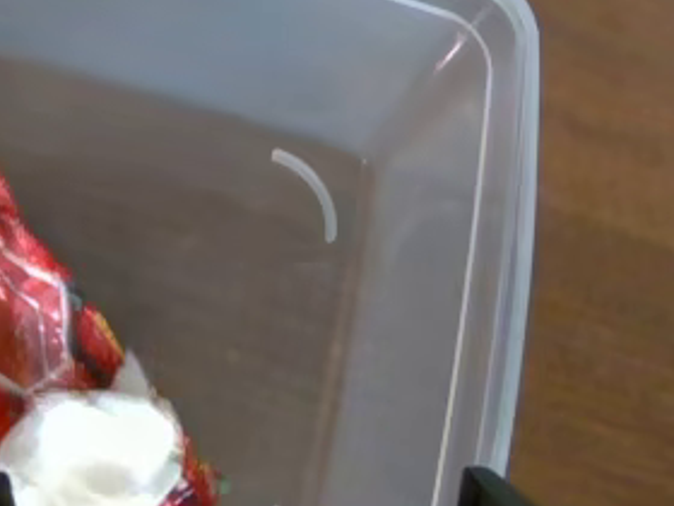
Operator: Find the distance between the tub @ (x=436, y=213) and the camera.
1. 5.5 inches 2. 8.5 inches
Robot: 2. 8.5 inches
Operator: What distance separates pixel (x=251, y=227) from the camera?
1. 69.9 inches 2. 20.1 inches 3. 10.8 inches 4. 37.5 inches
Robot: 3. 10.8 inches
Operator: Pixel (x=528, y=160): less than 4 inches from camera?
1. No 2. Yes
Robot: 1. No
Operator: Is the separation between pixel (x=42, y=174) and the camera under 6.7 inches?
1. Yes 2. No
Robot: 2. No
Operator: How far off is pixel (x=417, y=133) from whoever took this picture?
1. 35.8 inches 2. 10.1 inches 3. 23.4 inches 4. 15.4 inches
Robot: 2. 10.1 inches
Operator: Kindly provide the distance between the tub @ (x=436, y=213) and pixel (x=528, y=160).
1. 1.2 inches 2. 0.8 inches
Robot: 1. 1.2 inches
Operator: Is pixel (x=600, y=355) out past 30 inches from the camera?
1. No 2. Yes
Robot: 1. No
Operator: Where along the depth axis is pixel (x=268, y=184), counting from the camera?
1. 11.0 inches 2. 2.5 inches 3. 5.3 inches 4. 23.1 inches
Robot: 1. 11.0 inches
